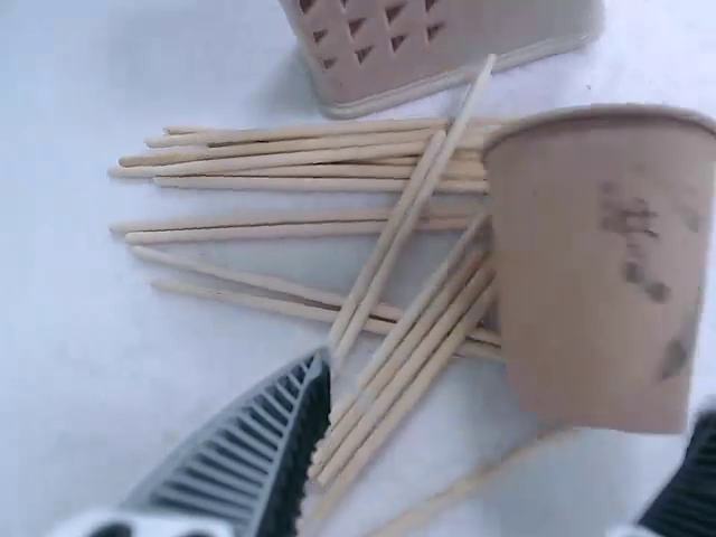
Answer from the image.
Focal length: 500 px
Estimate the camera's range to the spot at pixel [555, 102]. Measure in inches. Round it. 9 in.
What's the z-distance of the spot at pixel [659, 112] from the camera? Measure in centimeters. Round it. 13 cm.
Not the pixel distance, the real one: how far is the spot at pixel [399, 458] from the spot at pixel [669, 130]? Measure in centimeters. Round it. 14 cm.
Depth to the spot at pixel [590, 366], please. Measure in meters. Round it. 0.14 m.
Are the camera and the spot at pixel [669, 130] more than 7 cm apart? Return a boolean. True
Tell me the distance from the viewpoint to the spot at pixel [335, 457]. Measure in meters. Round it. 0.19 m.
